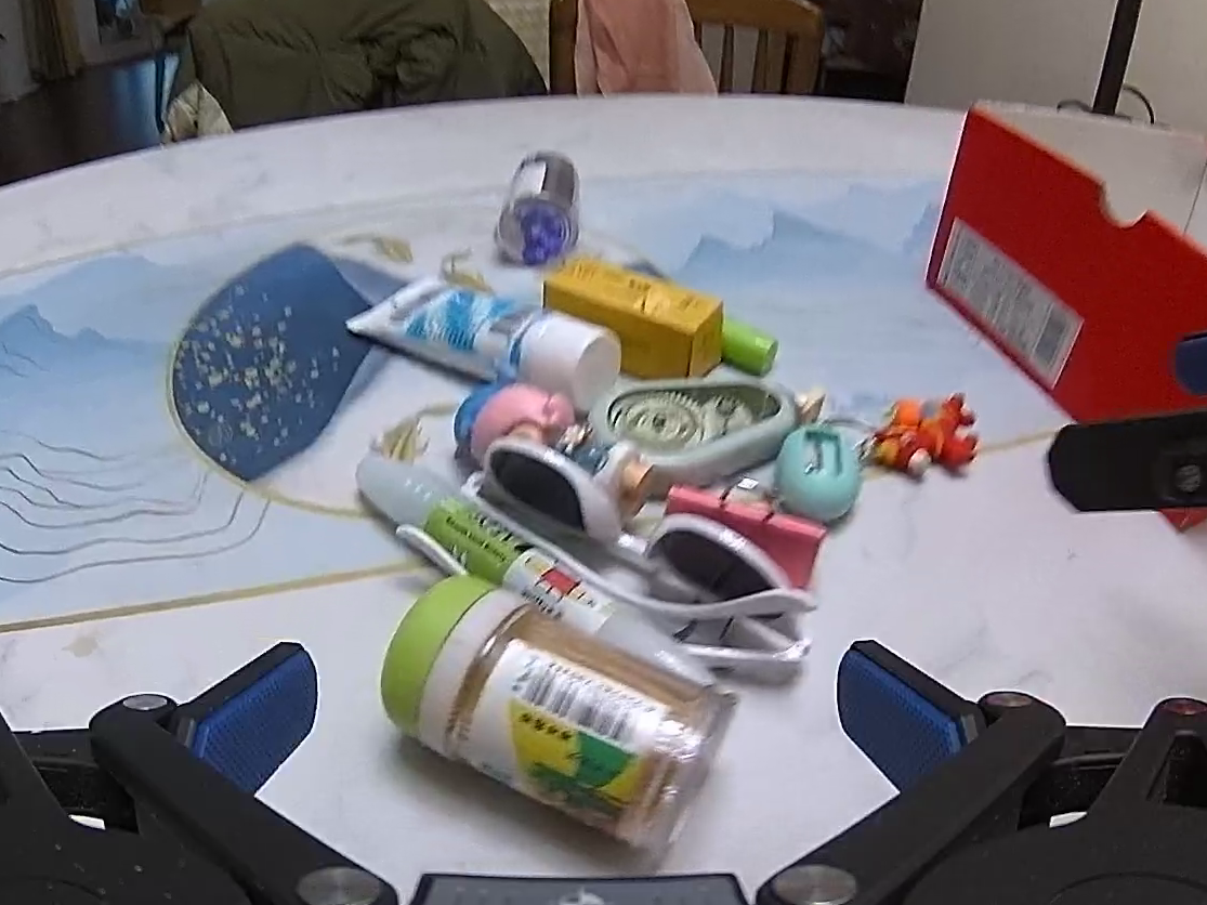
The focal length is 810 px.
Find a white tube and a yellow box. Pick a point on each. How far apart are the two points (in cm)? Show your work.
White tube: pixel (484, 337), depth ≈ 32.4 cm
Yellow box: pixel (633, 313), depth ≈ 32.9 cm
Offset in the image plane ≈ 6.1 cm
Depth offset = 32.9 − 32.4 = 0.5 cm
Distance = √(offset in the image plane² + depth offset²) = √(6.1² + 0.5²) = 6.1 cm
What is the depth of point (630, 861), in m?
0.192
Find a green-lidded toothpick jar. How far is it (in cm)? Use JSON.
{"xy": [560, 715], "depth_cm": 17.7}
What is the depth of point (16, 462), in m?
0.292
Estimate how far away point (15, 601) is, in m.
0.238
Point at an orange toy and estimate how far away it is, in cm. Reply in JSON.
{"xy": [923, 428], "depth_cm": 31.2}
